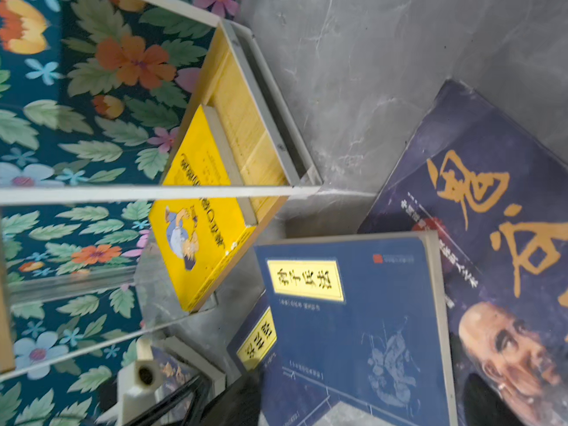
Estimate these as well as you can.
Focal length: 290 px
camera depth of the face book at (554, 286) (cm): 11.6
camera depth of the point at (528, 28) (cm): 13.3
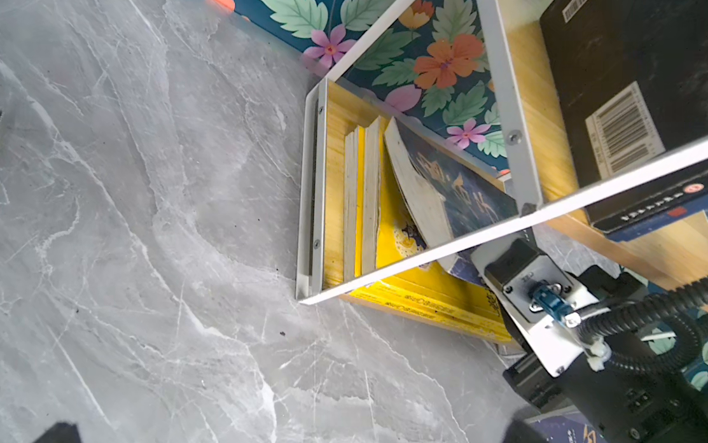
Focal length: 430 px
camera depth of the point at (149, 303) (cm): 26.7
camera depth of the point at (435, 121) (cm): 60.2
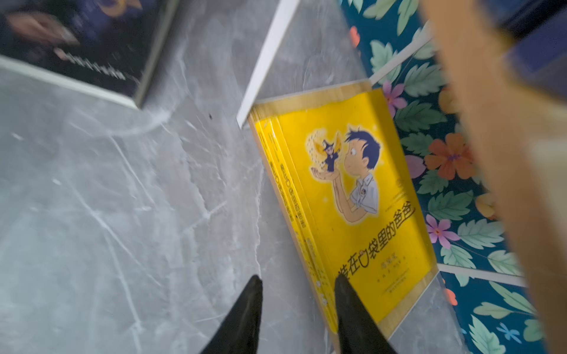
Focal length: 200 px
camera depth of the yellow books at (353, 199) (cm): 21.0
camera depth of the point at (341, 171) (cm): 20.8
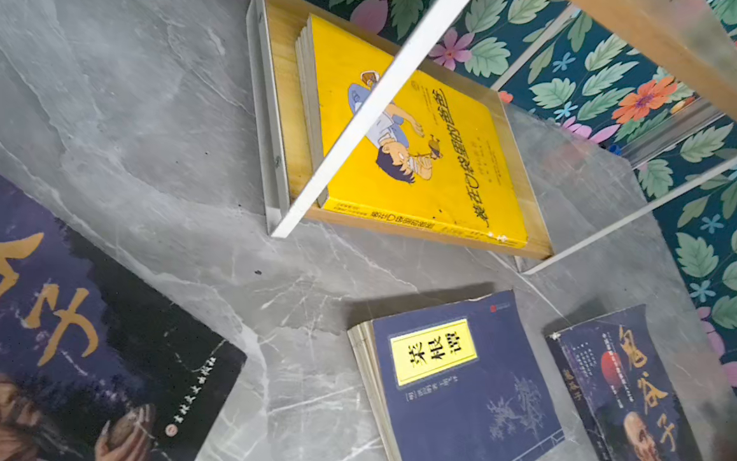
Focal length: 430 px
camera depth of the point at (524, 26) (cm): 57.7
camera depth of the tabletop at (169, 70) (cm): 31.4
